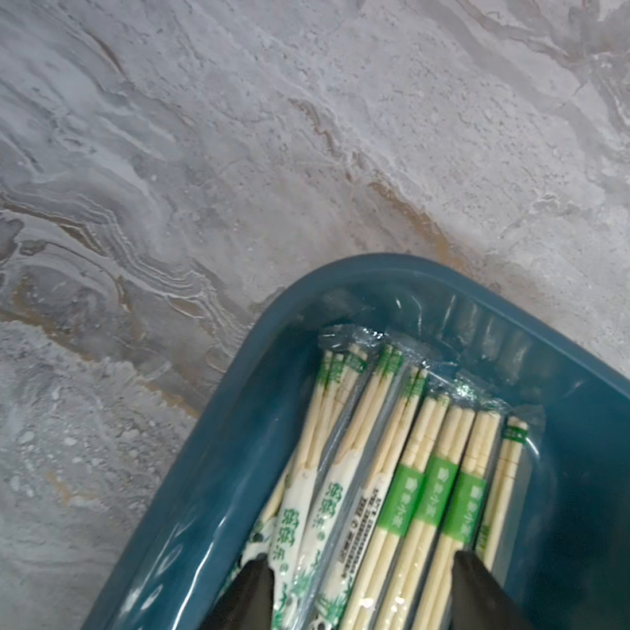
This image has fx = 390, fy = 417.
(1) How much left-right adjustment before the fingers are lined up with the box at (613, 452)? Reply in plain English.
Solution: Lining my fingers up with the box at (613, 452) takes a sideways move of 98 mm right.
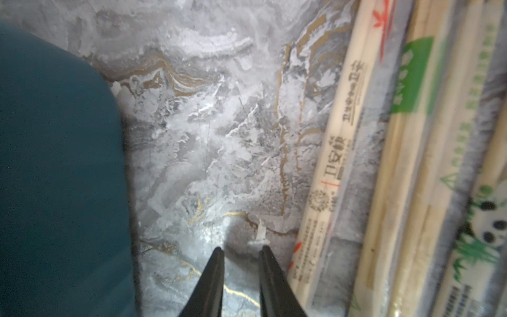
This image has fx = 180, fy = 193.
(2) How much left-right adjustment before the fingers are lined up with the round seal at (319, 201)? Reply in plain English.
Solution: Lining my fingers up with the round seal at (319, 201) takes a sideways move of 36 mm right.
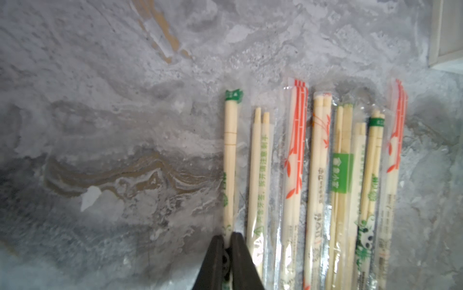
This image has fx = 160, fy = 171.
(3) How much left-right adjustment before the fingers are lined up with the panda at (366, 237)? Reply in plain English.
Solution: Lining my fingers up with the panda at (366, 237) takes a sideways move of 109 mm right.
